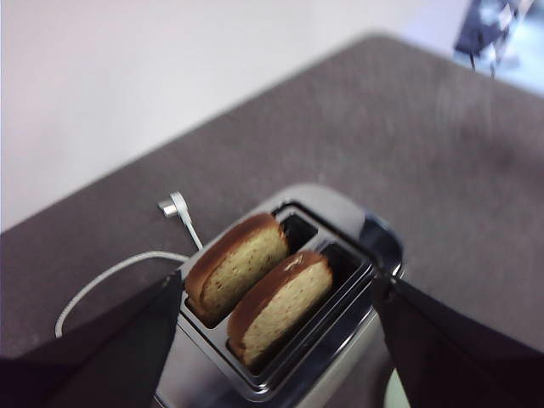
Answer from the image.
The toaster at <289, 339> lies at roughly 30.4 cm from the camera.
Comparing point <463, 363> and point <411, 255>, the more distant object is point <411, 255>.
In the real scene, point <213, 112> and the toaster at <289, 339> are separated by 58.7 cm, point to point.
